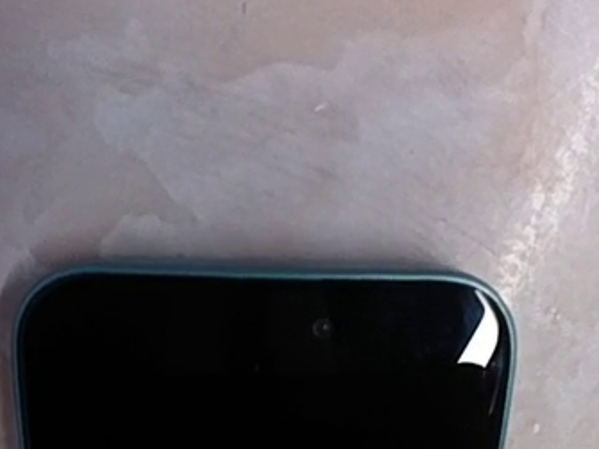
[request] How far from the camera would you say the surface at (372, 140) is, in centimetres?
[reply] 9.3
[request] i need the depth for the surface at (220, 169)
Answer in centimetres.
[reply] 9.1
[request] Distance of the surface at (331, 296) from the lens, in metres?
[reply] 0.088
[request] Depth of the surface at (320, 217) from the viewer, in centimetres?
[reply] 9.3
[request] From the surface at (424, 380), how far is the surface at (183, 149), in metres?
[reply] 0.049
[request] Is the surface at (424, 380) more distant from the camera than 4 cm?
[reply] yes
